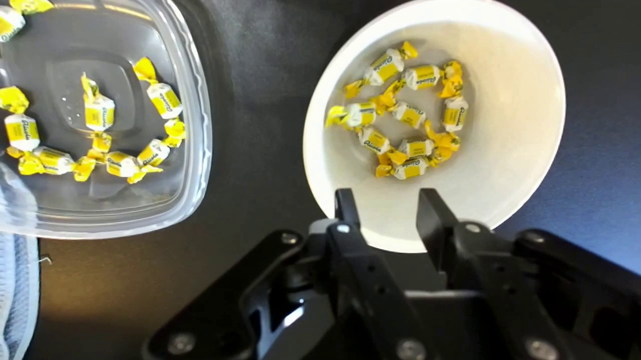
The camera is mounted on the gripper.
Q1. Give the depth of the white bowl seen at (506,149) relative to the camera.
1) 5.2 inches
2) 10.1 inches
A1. 2

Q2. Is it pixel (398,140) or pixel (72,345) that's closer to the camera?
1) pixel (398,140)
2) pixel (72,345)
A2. 1

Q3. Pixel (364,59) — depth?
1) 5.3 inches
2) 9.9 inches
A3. 2

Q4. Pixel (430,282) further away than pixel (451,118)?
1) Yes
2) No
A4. 1

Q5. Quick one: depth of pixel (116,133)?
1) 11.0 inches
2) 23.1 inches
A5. 1

